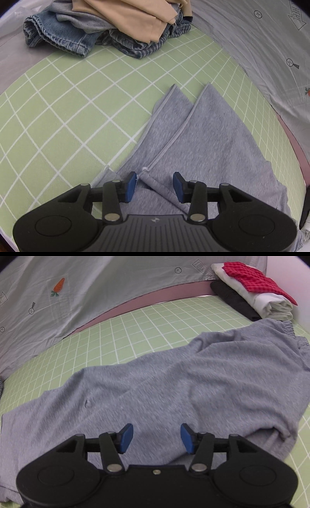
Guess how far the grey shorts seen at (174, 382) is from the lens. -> 221 millimeters.
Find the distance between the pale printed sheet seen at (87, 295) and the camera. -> 373 millimeters.
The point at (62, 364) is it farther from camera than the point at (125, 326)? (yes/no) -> No.
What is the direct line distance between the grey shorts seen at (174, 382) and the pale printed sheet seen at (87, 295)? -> 441 millimeters.
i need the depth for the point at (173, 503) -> 37 millimeters.
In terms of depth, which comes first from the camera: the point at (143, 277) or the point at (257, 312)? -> The point at (257, 312).
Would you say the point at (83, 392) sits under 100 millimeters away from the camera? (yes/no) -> No.
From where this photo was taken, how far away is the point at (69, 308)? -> 383 millimeters.
